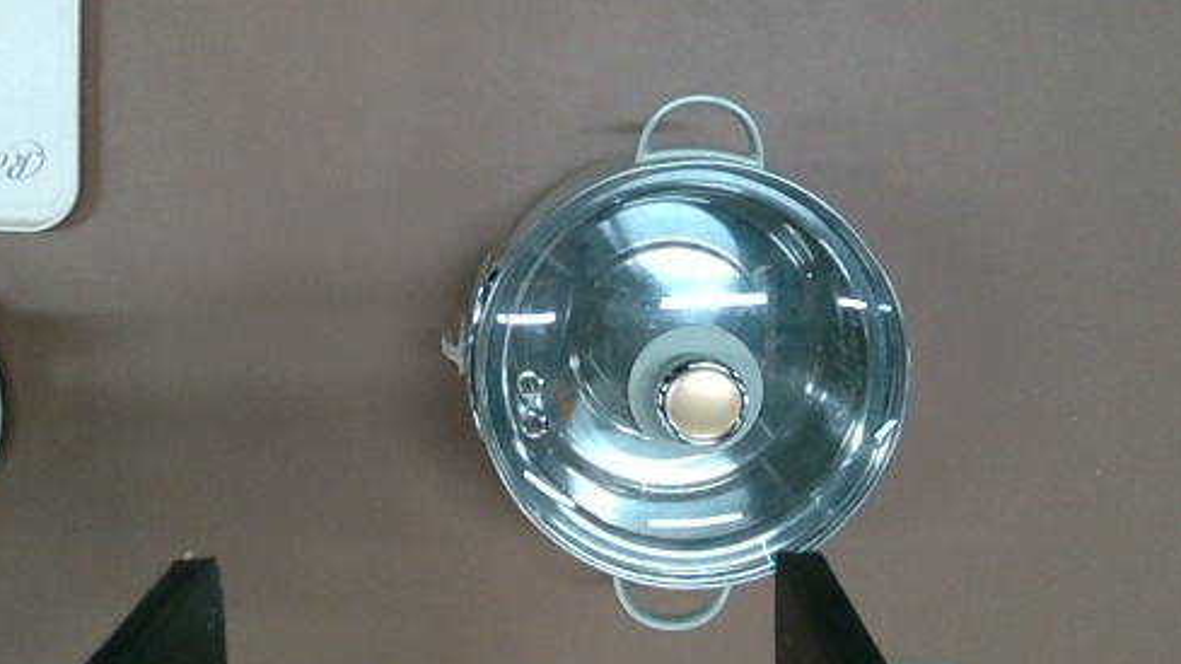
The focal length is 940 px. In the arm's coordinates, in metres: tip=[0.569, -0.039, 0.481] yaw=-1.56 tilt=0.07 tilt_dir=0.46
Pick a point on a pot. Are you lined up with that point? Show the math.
Pot: pixel (699, 385)
Going straight down, the gripper lands at: (557, 286)
Error right in the image ≈ 0.074 m
Error up in the image ≈ -0.036 m
Image right, in the arm's axes = (cos(yaw), sin(yaw)) = (cos(-1.56), sin(-1.56)) = (0.011, -1.000)
Image up, in the arm's axes = (-sin(yaw), cos(yaw)) = (1.000, 0.011)
Move = error right · image right + error up · image up = 0.074 · (0.011, -1.000) + (-0.036) · (1.000, 0.011) = (-0.035, -0.074) m
Goal = tip + move = (0.569, -0.039) + (-0.035, -0.074) = (0.534, -0.113) m
Distance to move = √((-0.035)² + (-0.074)²) = 0.082 m
Lined up (within 0.02 m)? 0.082 ≥ 0.02, so no
